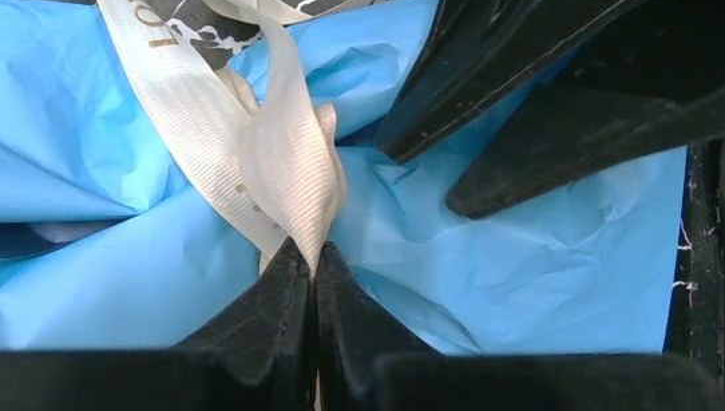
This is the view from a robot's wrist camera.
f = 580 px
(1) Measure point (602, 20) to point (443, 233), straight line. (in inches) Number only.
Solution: 2.7
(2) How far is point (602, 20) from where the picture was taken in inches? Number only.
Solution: 4.0
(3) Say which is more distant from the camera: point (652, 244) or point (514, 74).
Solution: point (652, 244)
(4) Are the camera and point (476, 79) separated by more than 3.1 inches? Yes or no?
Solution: Yes.
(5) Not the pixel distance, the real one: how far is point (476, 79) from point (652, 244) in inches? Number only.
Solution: 3.9
